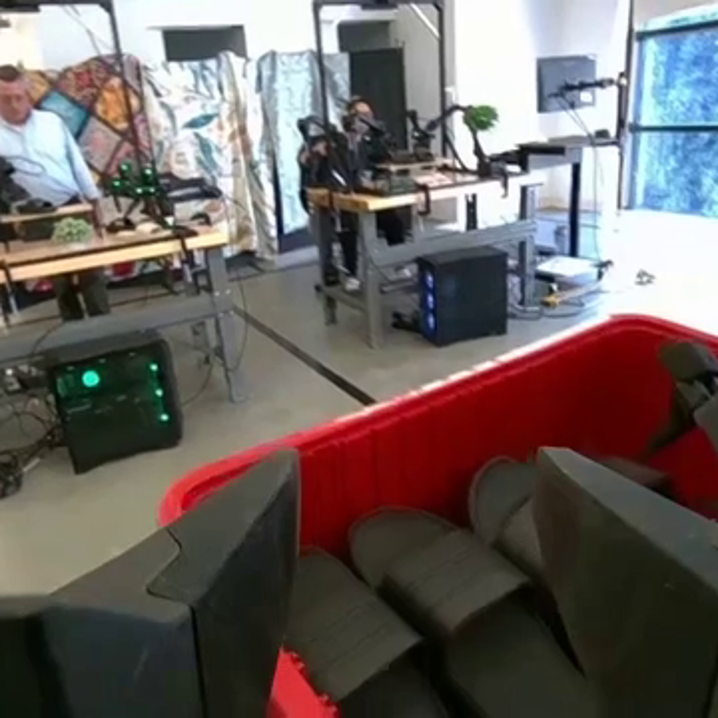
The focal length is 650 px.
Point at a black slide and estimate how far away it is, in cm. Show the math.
Pixel: (451, 585)
Edges: (434, 650), (528, 579)
Size in pixels = √((528 - 434)² + (650 - 579)²) = 118 px
Physical size ≈ 8.6 cm
Depth = focal length × physical size / size in pixels = 650 × 8.6 / 118 = 47.4 cm
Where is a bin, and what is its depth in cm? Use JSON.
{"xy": [571, 391], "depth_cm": 69.1}
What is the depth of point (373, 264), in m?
3.548
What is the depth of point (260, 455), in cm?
49.8
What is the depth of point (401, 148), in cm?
383.3
